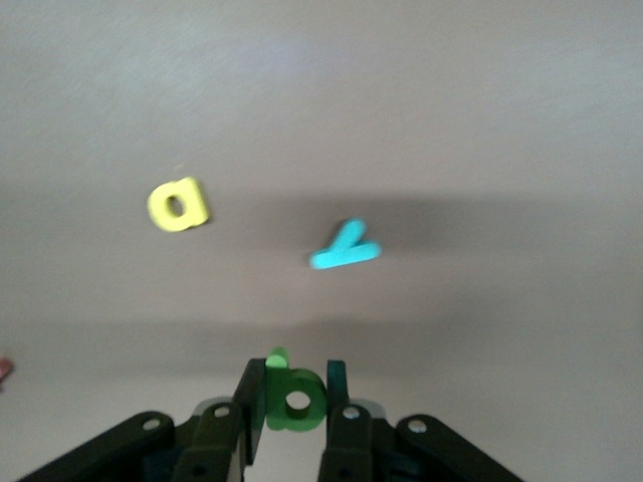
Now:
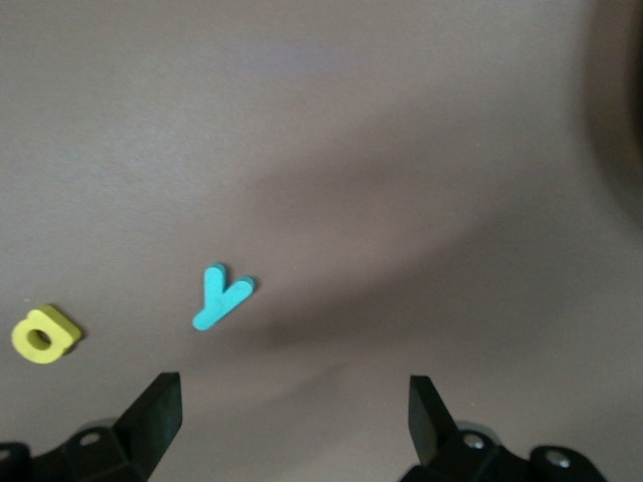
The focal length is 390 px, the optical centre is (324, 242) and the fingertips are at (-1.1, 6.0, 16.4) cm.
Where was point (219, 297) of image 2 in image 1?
[348, 248]
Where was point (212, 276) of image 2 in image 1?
[352, 228]
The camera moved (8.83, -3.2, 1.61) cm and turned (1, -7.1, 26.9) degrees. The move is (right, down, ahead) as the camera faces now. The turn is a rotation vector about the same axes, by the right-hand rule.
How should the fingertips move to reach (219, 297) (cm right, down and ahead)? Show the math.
In image 1: (348, 248)
Lens distortion: small
Corrected for the turn = (348, 248) rotated by (-1, 7.1, -26.9) degrees = (397, 232)
Parallax in x = 397 - 219 = 178 px
Pixels from centre = 397 - 324 = 73 px
Depth = (focal length * move right - pixels from centre * move ahead) / parallax = (390 * 8.83 - 73 * 1.61) / 178 = (3443.7 - 117.53) / 178 = 3326.17 / 178 = 18.7 cm
Right of the camera = (x - centre x) * depth / focal length = (219 - 324) * 18.7 / 390 = -5.0 cm
Down from the camera = (y - centre y) * depth / focal length = (297 - 242) * 18.7 / 390 = 2.6 cm
From the fingertips = (right, down, depth) - fingertips = (-5.0, 2.6, 18.7) - (-1.1, 6.0, 16.4) = (-3.9, -3.4, 2.3) cm
Would the fingertips close on that exact spot? no
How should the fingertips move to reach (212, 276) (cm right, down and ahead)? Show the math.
In image 1: (352, 228)
Lens distortion: small
Corrected for the turn = (352, 228) rotated by (-1, 7.1, -26.9) degrees = (391, 212)
Parallax in x = 391 - 212 = 179 px
Pixels from centre = 391 - 324 = 67 px
Depth = (focal length * move right - pixels from centre * move ahead) / parallax = (390 * 8.83 - 67 * 1.61) / 179 = (3443.7 - 107.87) / 179 = 3335.83 / 179 = 18.6 cm
Right of the camera = (x - centre x) * depth / focal length = (212 - 324) * 18.6 / 390 = -5.3 cm
Down from the camera = (y - centre y) * depth / focal length = (276 - 242) * 18.6 / 390 = 1.6 cm
From the fingertips = (right, down, depth) - fingertips = (-5.3, 1.6, 18.6) - (-1.1, 6.0, 16.4) = (-4.2, -4.4, 2.2) cm
Would the fingertips close on that exact spot? no
